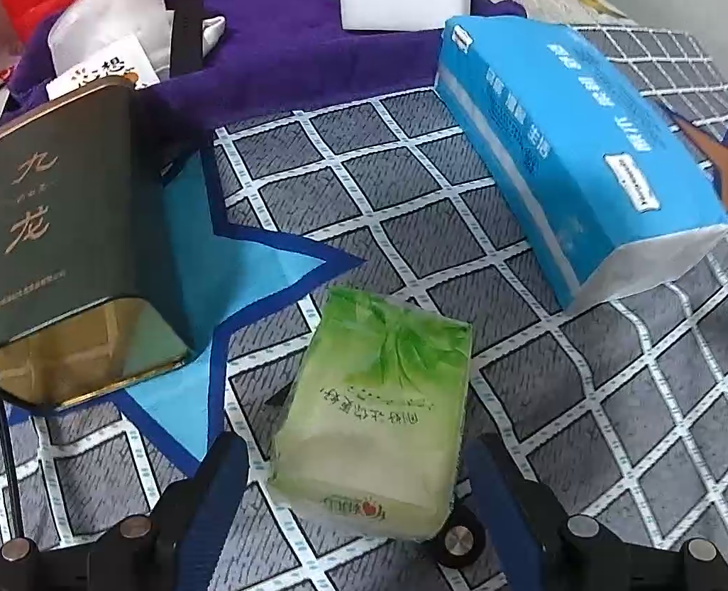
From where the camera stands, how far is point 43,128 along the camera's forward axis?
13.5 cm

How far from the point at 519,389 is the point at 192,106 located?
0.656ft

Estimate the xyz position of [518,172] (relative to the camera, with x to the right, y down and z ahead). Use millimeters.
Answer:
(70, -57, 184)

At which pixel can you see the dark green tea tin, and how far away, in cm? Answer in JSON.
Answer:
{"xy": [61, 235], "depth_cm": 11.2}

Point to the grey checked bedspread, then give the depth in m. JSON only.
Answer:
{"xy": [437, 192], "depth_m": 0.204}

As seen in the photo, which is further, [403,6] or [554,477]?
[403,6]

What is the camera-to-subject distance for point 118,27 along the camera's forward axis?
8.23 inches

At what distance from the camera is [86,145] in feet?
0.427

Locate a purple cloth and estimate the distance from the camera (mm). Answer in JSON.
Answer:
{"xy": [281, 50], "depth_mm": 194}

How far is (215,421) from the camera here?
14.8 centimetres

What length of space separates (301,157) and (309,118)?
3.1 centimetres

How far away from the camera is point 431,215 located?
0.199 meters

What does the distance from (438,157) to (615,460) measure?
0.555 feet

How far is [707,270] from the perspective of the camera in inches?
7.62

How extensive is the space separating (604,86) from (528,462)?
0.568 feet

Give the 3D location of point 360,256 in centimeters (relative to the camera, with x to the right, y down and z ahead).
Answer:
(-0.2, -1.7, 18.6)

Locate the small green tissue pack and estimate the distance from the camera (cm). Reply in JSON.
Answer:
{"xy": [377, 412], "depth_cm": 12.4}

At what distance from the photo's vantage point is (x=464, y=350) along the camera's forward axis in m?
0.141

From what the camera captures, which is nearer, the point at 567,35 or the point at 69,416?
the point at 69,416

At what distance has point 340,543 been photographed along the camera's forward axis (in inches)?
5.11

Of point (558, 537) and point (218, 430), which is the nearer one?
point (558, 537)
